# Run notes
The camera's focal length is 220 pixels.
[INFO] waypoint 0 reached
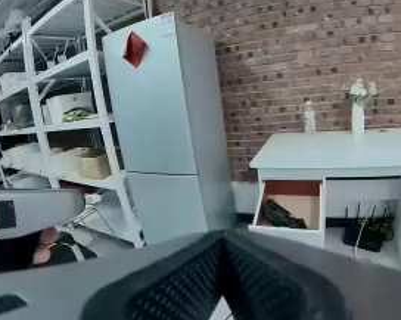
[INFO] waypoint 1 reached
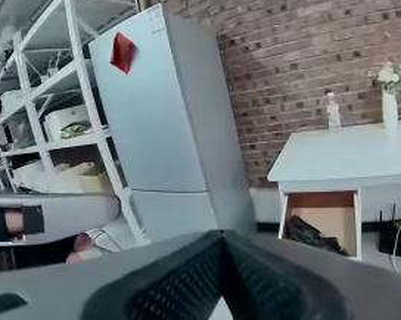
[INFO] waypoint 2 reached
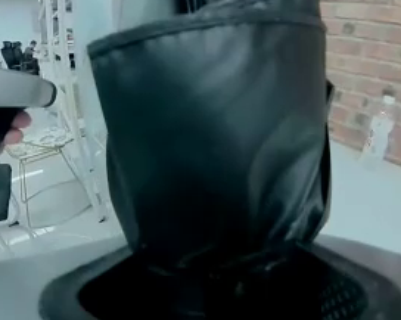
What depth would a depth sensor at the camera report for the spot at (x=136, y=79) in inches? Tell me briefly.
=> Around 2.4 inches.
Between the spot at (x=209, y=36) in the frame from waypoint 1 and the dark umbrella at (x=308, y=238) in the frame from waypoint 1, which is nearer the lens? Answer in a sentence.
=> It looks like the dark umbrella at (x=308, y=238) in the frame from waypoint 1 is nearer.
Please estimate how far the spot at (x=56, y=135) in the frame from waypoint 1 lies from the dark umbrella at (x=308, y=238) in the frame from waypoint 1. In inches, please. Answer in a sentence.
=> It comes to 67.6 inches.
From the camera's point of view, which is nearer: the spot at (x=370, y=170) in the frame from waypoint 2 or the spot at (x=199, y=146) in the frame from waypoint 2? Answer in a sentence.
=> The spot at (x=199, y=146) in the frame from waypoint 2 is in front.
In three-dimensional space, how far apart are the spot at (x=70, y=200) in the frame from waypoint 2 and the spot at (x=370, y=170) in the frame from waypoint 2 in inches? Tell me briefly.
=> Straight line: 65.9 inches.
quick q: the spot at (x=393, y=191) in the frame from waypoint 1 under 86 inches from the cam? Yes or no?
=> Yes.
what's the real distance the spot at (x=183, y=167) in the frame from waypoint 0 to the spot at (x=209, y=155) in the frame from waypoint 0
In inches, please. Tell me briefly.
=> Best guess: 8.6 inches.
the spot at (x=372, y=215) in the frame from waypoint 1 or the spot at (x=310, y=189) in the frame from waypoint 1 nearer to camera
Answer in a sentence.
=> The spot at (x=310, y=189) in the frame from waypoint 1 is closer.
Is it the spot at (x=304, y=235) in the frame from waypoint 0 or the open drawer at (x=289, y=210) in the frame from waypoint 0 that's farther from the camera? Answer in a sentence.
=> The open drawer at (x=289, y=210) in the frame from waypoint 0, it's more distant.
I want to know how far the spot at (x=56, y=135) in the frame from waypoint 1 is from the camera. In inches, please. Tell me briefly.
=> Looks like 60.6 inches.
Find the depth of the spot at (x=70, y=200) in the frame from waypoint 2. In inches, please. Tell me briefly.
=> Around 57.6 inches.
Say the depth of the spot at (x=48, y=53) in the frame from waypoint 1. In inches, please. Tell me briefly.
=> Roughly 62.6 inches.
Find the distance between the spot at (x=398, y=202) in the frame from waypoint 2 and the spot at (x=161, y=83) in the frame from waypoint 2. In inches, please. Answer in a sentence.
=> My estimate is 25.1 inches.
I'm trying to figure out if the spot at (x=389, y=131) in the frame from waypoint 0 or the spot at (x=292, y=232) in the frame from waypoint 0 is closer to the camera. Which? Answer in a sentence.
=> I'd say the spot at (x=292, y=232) in the frame from waypoint 0.
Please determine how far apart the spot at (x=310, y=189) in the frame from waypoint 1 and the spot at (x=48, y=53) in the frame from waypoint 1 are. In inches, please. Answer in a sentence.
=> The distance is about 84.4 inches.
